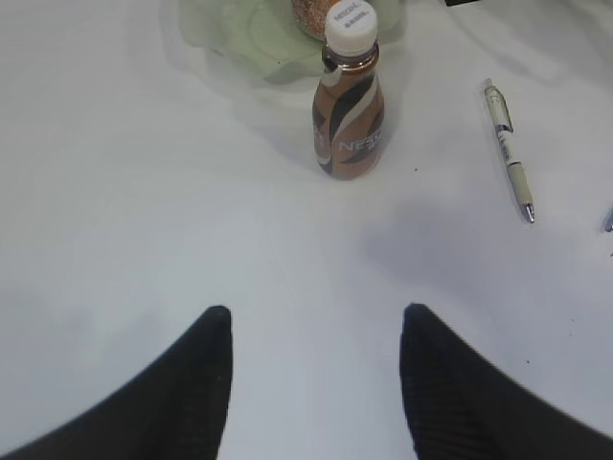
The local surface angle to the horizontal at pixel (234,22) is 19°.
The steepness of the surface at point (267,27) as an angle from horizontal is 2°.
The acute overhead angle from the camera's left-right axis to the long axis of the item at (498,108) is 85°.
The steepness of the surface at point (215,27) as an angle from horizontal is 55°.
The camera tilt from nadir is 21°.
